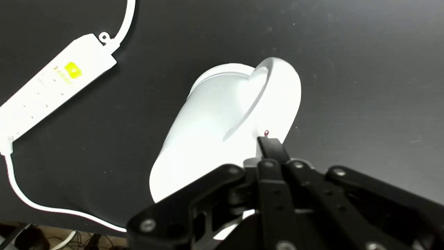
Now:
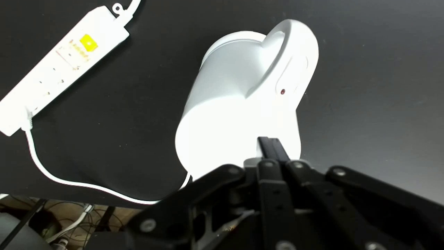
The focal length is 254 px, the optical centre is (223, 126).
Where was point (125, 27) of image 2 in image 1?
[112, 55]
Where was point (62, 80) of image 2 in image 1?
[46, 105]
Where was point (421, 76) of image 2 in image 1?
[415, 114]
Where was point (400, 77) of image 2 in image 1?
[393, 115]
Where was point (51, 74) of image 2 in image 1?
[35, 98]
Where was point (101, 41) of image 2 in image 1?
[85, 69]
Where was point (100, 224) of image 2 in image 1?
[89, 244]
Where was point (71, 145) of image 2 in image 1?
[54, 170]
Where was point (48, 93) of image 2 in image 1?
[32, 117]
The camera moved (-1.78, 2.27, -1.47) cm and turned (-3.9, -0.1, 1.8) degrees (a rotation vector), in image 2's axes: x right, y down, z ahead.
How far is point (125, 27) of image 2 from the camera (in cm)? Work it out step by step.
In image 1: (112, 55)
Lens distortion: small
With the camera's turn undone = (112, 55) rotated by (3.9, 0.1, -1.8) degrees = (108, 40)
Disparity in x = 108 - 125 = -17 px
Pixels from centre = 108 - 223 = -115 px
Depth = (focal length * move right - pixels from centre * move ahead) / disparity = (254 * (-1.78) - (-115) * (-1.47)) / (-17) = (-452.12 - 169.05) / (-17) = -621.17 / (-17) = 36.5 cm
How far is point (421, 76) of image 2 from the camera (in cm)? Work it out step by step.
In image 1: (415, 114)
Lens distortion: small
With the camera's turn undone = (415, 114) rotated by (3.9, 0.1, -1.8) degrees = (416, 90)
Disparity in y = 90 - 76 = 14 px
Pixels from centre = 90 - 126 = -36 px
Depth = (focal length * move down - pixels from centre * move ahead) / disparity = (254 * 2.27 - (-36) * (-1.47)) / 14 = (576.58 - 52.92) / 14 = 523.66 / 14 = 37.4 cm
